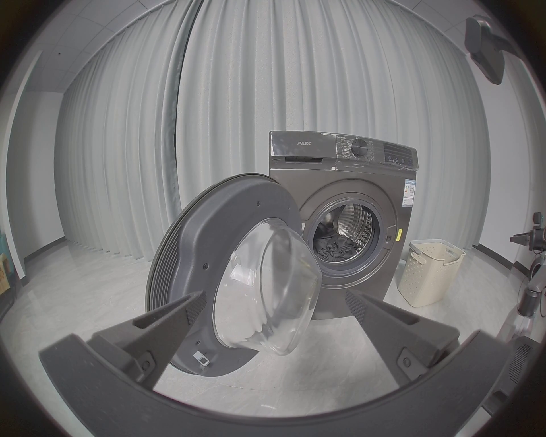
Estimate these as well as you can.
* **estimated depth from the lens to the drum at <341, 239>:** 0.674 metres
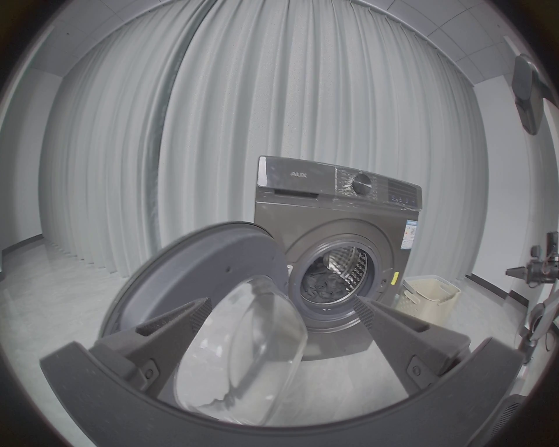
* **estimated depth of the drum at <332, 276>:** 0.633 metres
